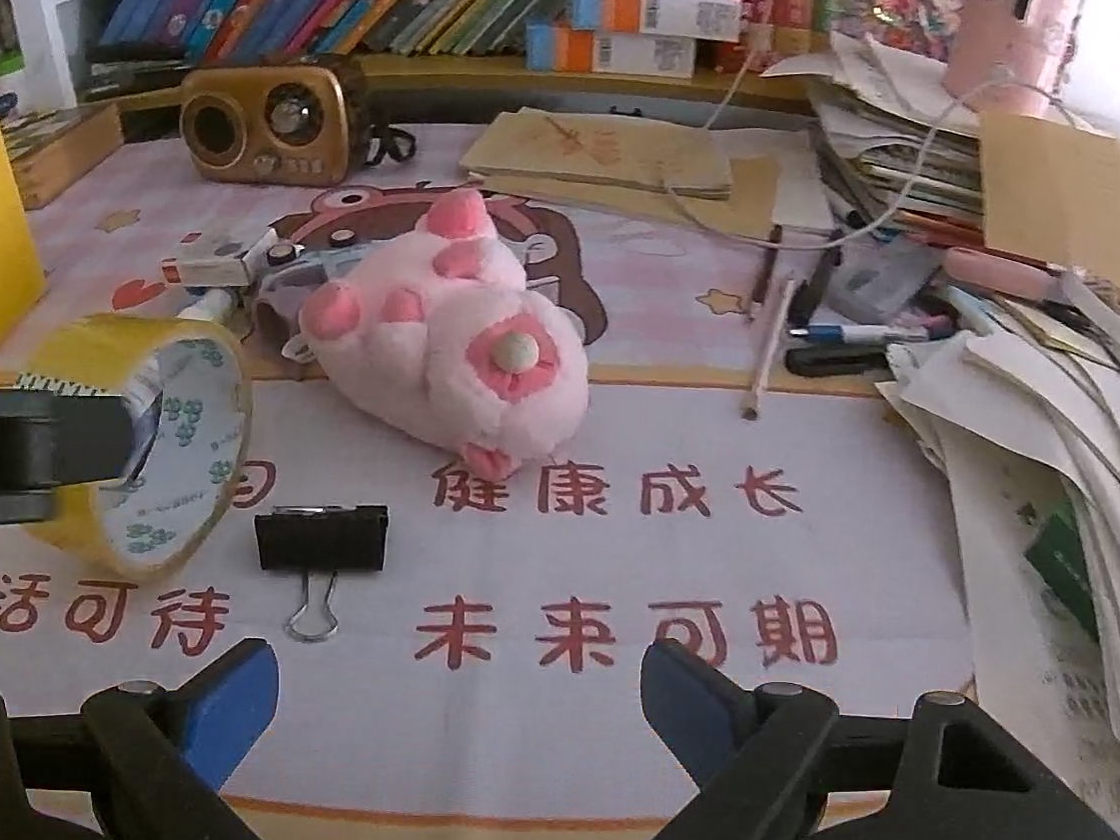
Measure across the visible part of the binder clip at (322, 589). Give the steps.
Real size ≈ 4.3 cm
Edges: (321, 507), (324, 640)
Size in pixels = √((324 - 321)² + (640 - 507)²) = 133 px
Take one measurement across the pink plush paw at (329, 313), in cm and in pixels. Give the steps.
Real size ≈ 2.2 cm
Edges: (305, 331), (355, 295)
Size in pixels = √((355 - 305)² + (331 - 295)²) = 62 px
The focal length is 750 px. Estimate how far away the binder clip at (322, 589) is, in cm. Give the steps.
Distance from the camera = focal length × real size / size in pixels = 750 × 4.3 / 133 = 24.2 cm
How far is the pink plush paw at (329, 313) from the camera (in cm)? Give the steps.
Distance from the camera = focal length × real size / size in pixels = 750 × 2.2 / 62 = 26.6 cm
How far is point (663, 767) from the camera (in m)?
0.191
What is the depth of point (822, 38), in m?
0.571
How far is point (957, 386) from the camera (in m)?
0.253
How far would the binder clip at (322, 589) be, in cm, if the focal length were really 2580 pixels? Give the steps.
Distance from the camera = focal length × real size / size in pixels = 2580 × 4.3 / 133 = 83.4 cm
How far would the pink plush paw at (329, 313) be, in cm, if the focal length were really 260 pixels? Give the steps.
Distance from the camera = focal length × real size / size in pixels = 260 × 2.2 / 62 = 9.2 cm
